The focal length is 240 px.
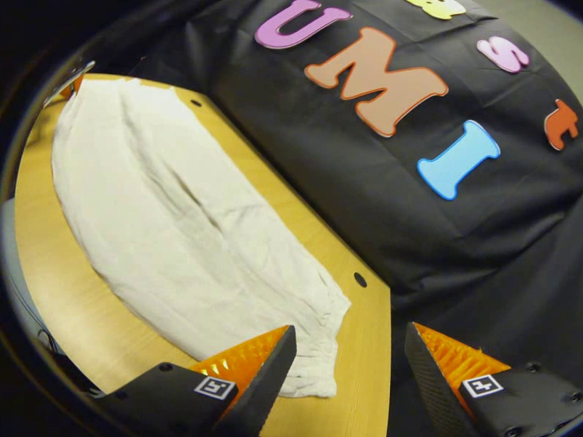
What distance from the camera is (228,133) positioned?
75.3cm

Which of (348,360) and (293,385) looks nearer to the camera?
(293,385)

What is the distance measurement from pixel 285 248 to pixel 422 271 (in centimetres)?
50.5

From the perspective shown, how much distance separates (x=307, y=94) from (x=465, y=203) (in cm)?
63.8

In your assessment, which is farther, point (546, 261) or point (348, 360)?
point (546, 261)

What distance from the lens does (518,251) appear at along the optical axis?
556 mm

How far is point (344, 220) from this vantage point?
70.8 cm

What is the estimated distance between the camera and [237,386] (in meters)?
0.073

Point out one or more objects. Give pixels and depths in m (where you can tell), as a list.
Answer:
- table (67, 311)
- trousers (176, 231): 0.289 m
- wall (502, 252): 0.573 m

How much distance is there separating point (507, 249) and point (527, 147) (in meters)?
0.448

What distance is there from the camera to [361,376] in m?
0.306

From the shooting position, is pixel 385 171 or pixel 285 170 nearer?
pixel 385 171

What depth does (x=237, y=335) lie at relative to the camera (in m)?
0.231

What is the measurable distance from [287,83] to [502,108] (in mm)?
729

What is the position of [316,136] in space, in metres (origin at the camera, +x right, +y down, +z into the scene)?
(0.066, -0.282, 0.666)

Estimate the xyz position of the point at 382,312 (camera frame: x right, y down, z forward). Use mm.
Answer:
(233, 290, 544)

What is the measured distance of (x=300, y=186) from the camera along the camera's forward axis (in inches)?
29.16

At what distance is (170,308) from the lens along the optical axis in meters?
0.200
